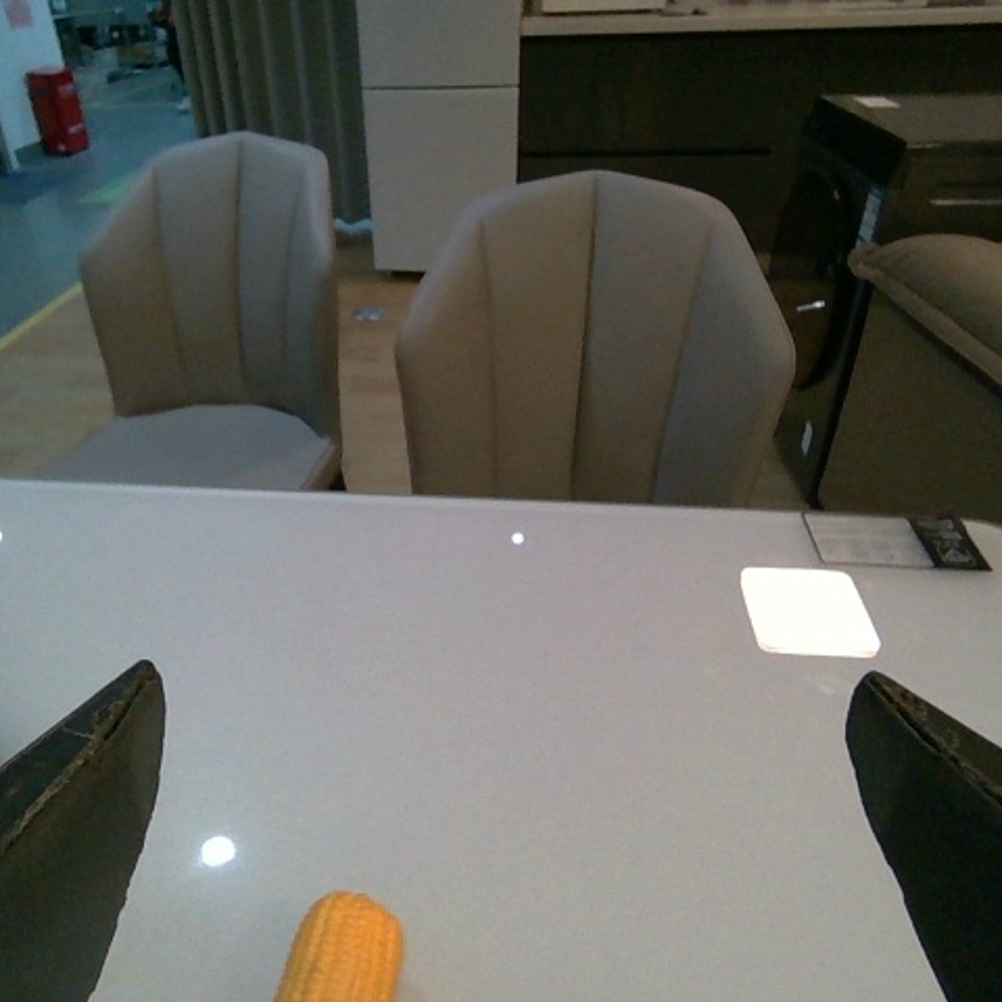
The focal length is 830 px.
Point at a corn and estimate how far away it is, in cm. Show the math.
Location: (345, 959)
Edges: (293, 946), (401, 946)
Apparent size = 401 - 293 = 108 px
Real size ≈ 5.1 cm
Depth = focal length × real size / apparent size = 830 × 5.1 / 108 = 39.2 cm
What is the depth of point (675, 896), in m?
0.457
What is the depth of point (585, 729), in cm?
56.4
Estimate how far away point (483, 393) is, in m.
1.021
